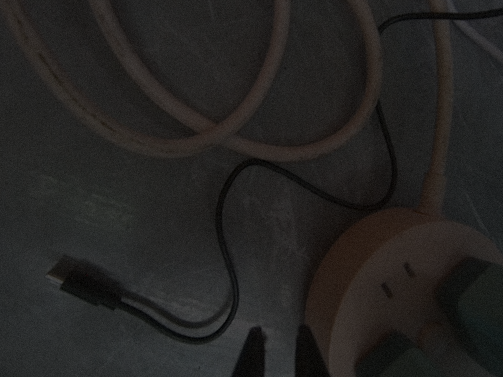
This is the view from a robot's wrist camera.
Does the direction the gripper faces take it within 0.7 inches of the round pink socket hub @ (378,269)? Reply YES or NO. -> NO.
